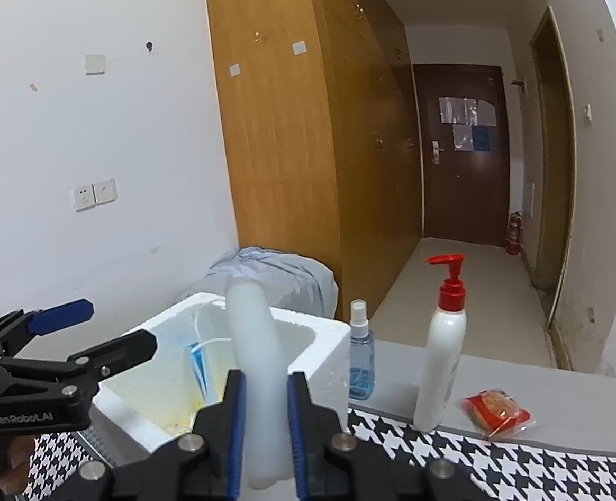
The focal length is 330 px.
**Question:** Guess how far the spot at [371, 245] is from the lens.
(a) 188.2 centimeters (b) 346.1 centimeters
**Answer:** a

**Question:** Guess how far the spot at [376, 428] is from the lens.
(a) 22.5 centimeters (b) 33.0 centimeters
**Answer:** b

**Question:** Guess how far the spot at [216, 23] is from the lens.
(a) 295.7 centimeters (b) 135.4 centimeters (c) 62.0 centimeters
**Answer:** b

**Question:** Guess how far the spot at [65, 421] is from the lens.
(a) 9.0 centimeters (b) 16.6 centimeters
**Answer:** a

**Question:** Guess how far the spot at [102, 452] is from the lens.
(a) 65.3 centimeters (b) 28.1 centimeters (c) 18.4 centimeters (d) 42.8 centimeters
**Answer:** b

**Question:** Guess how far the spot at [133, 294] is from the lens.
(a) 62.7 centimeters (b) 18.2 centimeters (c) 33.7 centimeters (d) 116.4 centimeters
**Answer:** d

